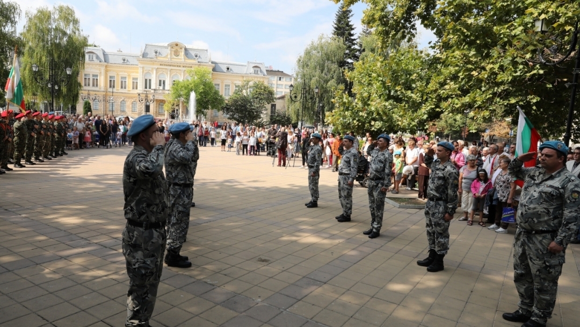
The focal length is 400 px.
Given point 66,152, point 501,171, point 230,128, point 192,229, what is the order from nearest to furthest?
point 192,229
point 501,171
point 66,152
point 230,128

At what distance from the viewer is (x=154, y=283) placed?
3639 mm

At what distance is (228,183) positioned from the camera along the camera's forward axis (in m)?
13.1

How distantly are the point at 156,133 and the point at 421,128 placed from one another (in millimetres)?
13400

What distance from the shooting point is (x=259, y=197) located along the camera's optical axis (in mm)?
10969

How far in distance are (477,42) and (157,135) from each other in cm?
1096

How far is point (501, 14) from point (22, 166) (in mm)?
16462

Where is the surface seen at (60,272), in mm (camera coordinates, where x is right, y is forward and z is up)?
(-2903, 5105, -1378)

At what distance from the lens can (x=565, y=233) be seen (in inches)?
159

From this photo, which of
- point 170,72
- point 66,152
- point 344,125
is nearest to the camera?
point 344,125

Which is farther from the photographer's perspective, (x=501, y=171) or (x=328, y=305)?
(x=501, y=171)

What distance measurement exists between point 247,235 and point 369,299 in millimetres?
3016

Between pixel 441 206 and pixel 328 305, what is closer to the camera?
pixel 328 305

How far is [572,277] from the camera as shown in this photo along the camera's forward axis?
6.08 metres

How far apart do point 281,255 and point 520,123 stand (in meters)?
3.91

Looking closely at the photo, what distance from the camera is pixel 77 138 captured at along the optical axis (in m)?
23.0

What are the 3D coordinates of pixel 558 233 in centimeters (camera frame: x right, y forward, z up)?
(273, 409, -71)

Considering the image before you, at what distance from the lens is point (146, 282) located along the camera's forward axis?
11.7 ft

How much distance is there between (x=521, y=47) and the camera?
1013cm

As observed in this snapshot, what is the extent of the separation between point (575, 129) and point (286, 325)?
1456 centimetres

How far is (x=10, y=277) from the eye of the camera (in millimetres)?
4875

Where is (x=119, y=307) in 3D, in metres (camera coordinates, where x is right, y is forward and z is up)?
(-1.81, 4.28, -1.53)

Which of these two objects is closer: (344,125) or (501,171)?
(501,171)
